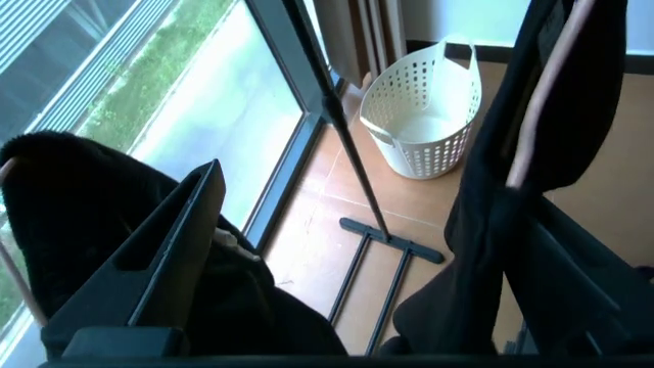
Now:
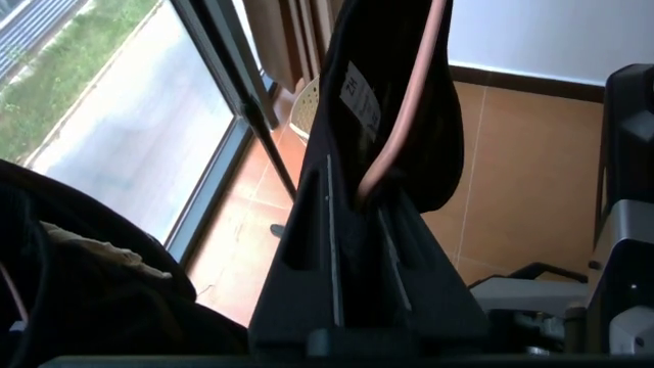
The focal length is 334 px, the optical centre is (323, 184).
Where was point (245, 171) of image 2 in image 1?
[314, 166]
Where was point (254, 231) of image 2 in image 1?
[324, 224]
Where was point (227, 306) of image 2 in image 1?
[299, 296]
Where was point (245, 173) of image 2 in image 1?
[314, 168]
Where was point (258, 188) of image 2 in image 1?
[326, 183]
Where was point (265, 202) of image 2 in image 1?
[333, 196]
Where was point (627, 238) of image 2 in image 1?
out of view
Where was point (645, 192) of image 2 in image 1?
out of view
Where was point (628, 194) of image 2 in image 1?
out of view
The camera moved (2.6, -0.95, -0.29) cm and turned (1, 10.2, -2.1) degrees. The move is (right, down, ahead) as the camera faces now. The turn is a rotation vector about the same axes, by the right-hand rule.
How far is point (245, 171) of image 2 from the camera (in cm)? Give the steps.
Same point in image 1: (314, 166)
Lens distortion: small
Without the rotation = (314, 166) rotated by (-1, -10.2, 2.1) degrees = (254, 170)
Shift in x = 254 - 245 = 9 px, too small to triangulate
Estimated depth: about 149.0 cm
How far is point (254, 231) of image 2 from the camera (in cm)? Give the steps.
Same point in image 1: (324, 224)
Lens distortion: small
Without the rotation = (324, 224) rotated by (-1, -10.2, 2.1) degrees = (262, 230)
Shift in x = 262 - 254 = 8 px, too small to triangulate
Estimated depth: about 134.1 cm
